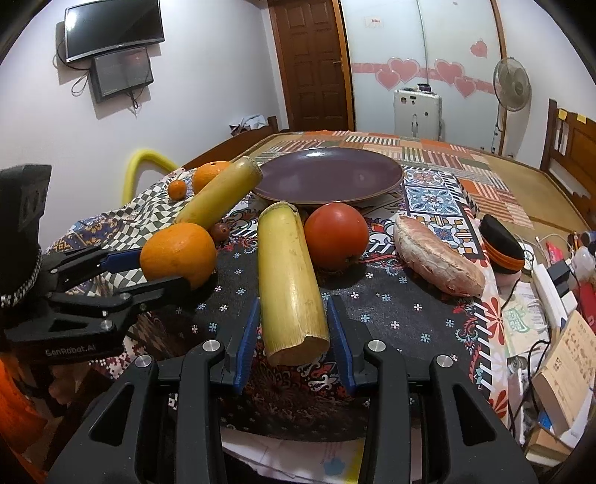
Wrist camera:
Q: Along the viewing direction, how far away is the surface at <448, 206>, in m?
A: 0.218 meters
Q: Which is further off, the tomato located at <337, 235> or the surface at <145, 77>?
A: the surface at <145, 77>
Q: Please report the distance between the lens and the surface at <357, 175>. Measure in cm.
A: 28.1 centimeters
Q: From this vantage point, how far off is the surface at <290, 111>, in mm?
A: 2590 millimeters
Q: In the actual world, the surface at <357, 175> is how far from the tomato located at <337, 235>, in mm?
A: 162 millimeters
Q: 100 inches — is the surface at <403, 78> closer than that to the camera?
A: yes
